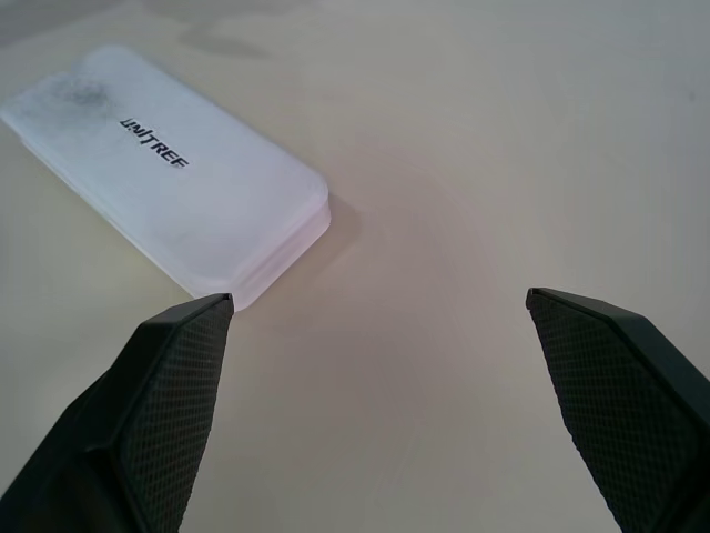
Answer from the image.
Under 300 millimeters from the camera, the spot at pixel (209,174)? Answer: yes
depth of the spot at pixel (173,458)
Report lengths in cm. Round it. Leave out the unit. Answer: 7
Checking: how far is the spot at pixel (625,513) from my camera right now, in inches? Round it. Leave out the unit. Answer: 3
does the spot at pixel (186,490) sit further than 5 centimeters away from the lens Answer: yes
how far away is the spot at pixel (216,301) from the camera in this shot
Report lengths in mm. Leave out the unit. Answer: 93
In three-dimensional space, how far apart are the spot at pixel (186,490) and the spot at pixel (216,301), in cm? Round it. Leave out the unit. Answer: 4
